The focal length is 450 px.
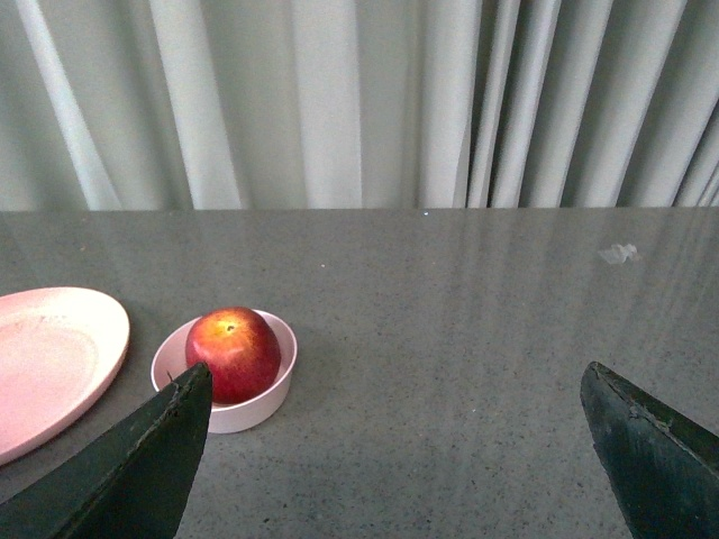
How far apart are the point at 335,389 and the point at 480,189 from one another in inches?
16.75

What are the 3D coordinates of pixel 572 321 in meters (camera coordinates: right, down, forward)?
(0.230, 0.051, 0.482)

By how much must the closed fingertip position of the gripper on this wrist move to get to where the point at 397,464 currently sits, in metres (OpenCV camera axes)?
(0.020, 0.122, 0.238)

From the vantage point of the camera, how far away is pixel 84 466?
0.067 m

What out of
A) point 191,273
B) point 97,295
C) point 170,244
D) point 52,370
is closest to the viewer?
point 52,370

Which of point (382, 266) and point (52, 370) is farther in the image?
point (382, 266)

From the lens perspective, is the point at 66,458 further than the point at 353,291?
No

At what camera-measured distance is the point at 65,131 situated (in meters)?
0.654

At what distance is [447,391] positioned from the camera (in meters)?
0.399

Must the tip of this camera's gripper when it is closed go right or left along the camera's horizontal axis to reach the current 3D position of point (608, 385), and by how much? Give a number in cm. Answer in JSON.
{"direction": "right", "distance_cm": 4.3}

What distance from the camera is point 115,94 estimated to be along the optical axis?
2.059 ft

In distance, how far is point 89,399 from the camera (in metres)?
0.368

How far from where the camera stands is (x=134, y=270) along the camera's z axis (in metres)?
0.573

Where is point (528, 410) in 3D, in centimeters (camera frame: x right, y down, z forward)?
(14.4, 11.6, 38.1)

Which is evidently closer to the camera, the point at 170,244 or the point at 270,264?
the point at 270,264

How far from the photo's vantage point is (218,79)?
618 millimetres

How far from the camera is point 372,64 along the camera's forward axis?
0.602 m

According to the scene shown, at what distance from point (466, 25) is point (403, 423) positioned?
1.555 feet

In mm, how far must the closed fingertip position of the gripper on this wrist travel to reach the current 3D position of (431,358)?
346

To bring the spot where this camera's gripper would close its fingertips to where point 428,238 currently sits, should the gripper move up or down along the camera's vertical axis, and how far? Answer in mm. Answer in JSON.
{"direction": "up", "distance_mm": 75}

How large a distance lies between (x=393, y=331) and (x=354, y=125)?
1.080 feet

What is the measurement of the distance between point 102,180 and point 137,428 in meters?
0.743

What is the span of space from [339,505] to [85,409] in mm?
227

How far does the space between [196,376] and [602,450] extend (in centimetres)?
8.6

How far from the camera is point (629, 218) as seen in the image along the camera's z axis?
700 millimetres

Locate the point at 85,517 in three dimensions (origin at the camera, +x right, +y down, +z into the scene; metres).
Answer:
(-0.037, 0.033, 0.060)

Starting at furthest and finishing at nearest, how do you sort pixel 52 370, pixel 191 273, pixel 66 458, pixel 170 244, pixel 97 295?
pixel 170 244, pixel 191 273, pixel 97 295, pixel 52 370, pixel 66 458
